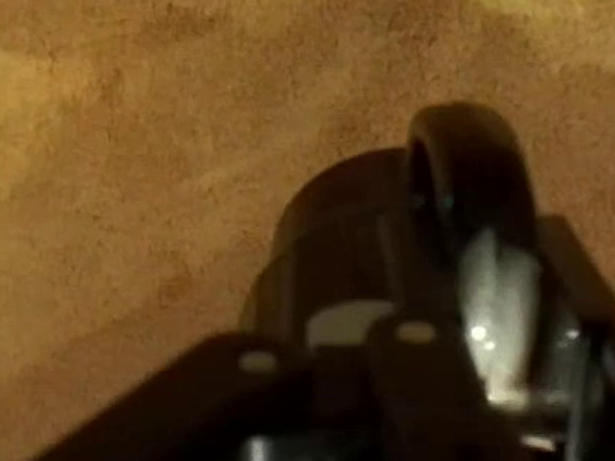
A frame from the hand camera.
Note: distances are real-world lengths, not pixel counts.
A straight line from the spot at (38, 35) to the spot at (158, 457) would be 30.0 centimetres long.
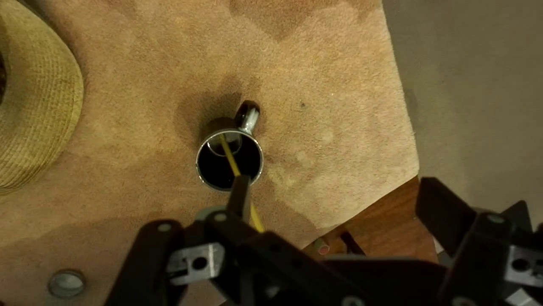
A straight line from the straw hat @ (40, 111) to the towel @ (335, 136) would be 35.6 centimetres long.
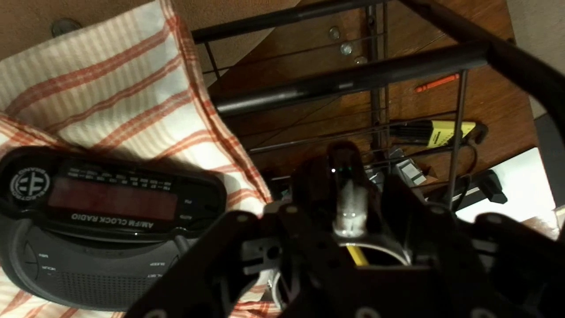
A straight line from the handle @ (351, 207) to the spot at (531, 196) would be 71.1 centimetres long.
